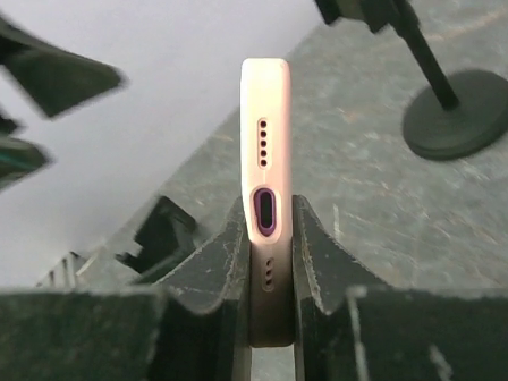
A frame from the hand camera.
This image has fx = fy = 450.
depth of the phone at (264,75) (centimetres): 10.4
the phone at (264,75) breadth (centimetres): 1.1
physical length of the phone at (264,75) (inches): 2.6
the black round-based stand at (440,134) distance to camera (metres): 0.425
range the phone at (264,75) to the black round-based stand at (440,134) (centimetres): 35.7
